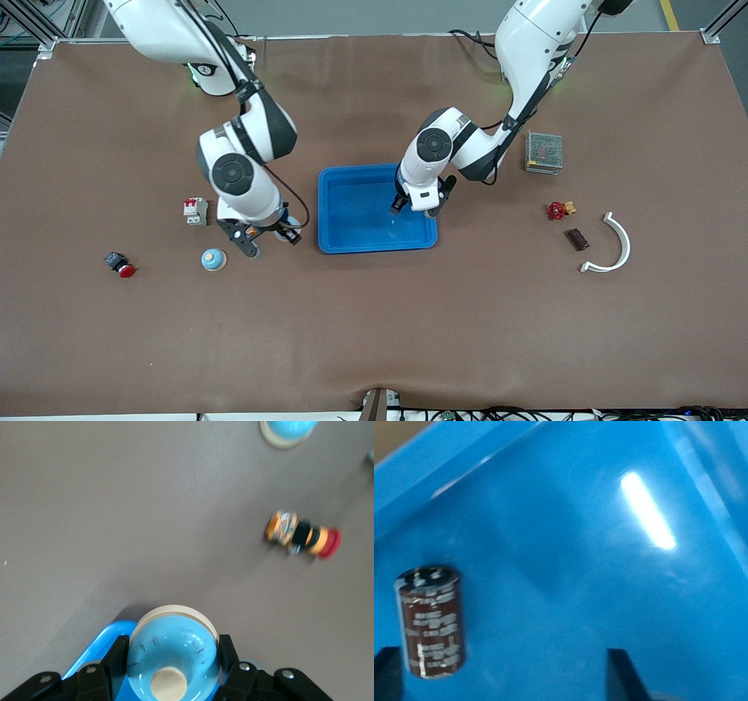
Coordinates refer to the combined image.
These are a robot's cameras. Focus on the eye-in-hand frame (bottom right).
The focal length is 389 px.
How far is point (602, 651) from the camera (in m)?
0.207
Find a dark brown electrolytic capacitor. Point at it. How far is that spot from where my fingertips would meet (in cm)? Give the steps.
Where the fingertips would meet: at (504, 673), depth ~ 16.4 cm
Dark brown electrolytic capacitor: at (432, 620), depth ~ 16.8 cm
Ahead = object depth - fingertip depth = 16.8 - 16.4 = 0.4 cm
Right of the fingertips ~ -3.1 cm
Down from the fingertips ~ -2.2 cm
Total distance = sqrt(ahead**2 + right**2 + down**2) = sqrt(0.4**2 + (-3.1)**2 + (-2.2)**2) = 3.8 cm
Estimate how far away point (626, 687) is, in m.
0.122
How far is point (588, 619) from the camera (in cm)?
20.1
